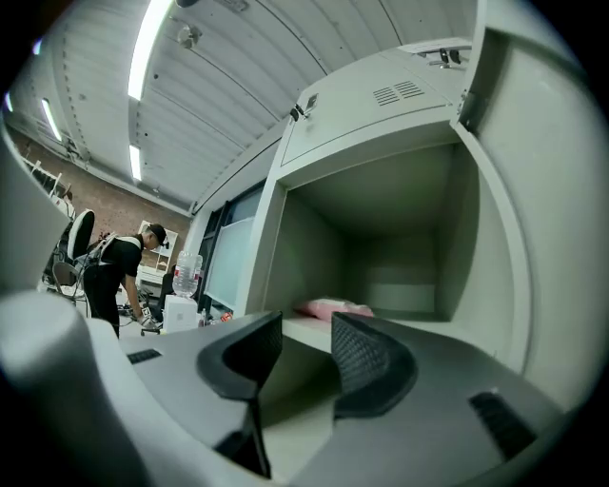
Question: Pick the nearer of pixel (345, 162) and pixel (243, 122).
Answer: Pixel (345, 162)

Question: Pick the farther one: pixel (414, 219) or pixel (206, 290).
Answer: Pixel (206, 290)

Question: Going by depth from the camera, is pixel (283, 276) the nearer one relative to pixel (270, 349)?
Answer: No

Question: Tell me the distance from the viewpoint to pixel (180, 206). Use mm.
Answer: 3207 millimetres

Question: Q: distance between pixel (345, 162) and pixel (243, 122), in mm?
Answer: 2015 millimetres

